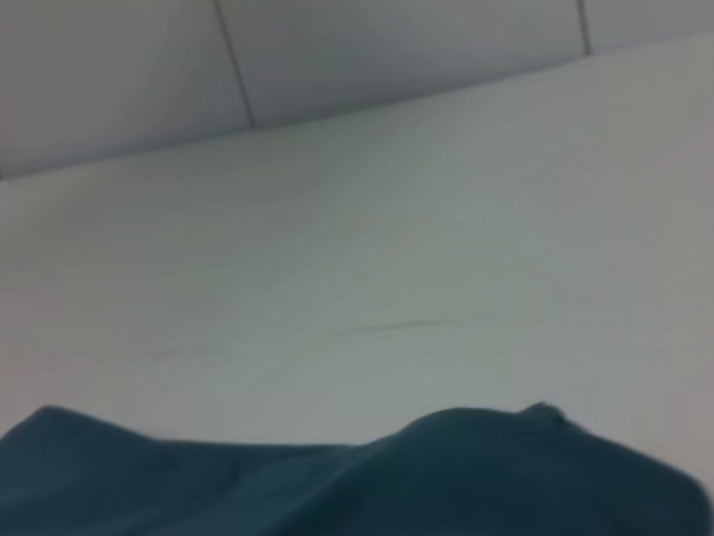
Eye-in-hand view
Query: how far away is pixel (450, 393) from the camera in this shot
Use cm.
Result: 33.3 cm
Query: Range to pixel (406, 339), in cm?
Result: 38.7 cm
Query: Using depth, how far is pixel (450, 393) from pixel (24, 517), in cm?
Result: 17.2 cm
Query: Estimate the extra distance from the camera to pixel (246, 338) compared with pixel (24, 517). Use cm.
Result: 10.8 cm
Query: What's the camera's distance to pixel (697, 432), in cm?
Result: 27.3 cm
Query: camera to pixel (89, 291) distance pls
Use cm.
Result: 58.3 cm
